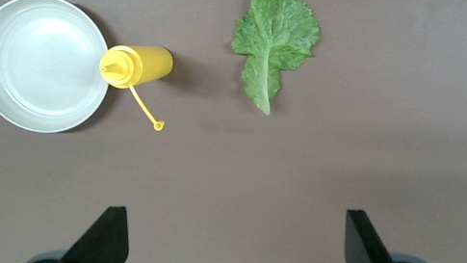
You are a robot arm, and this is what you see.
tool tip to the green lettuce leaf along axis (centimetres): 37.4
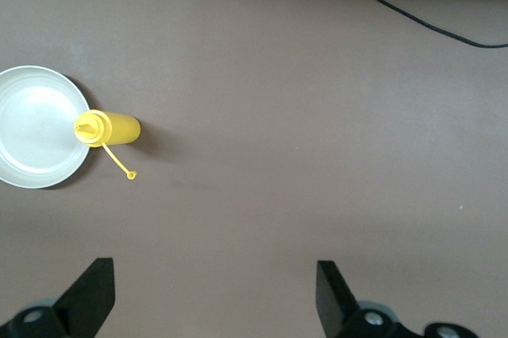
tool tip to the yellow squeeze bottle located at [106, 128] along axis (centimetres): 27.5
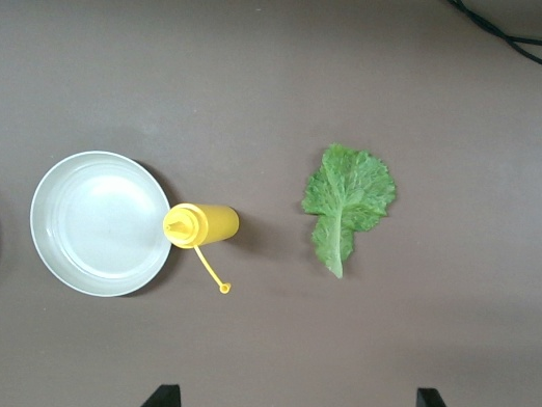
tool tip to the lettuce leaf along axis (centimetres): 37.9
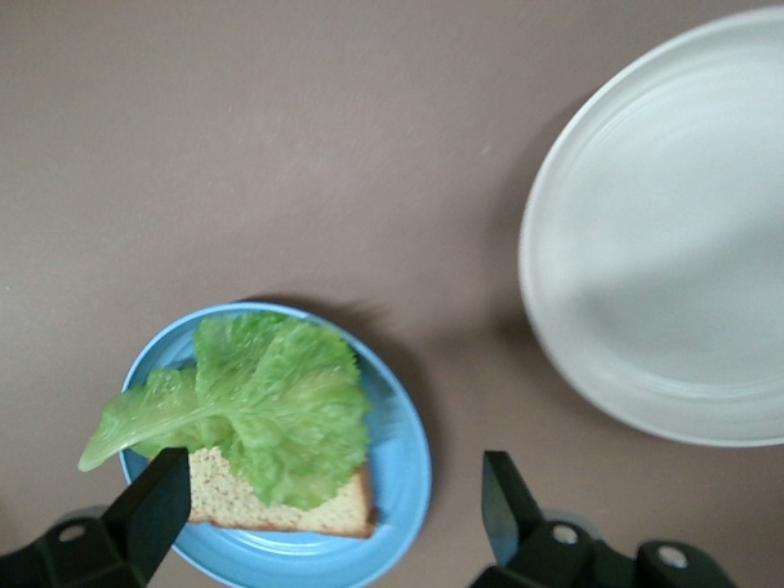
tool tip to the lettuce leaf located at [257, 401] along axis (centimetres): 10.9
